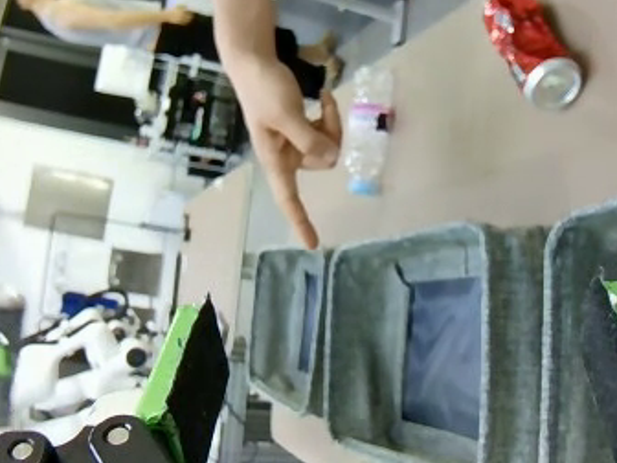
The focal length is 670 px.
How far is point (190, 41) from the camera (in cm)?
299.0
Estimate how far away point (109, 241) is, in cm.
520.1
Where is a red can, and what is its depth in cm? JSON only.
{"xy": [548, 76], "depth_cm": 53.1}
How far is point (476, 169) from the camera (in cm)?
67.6
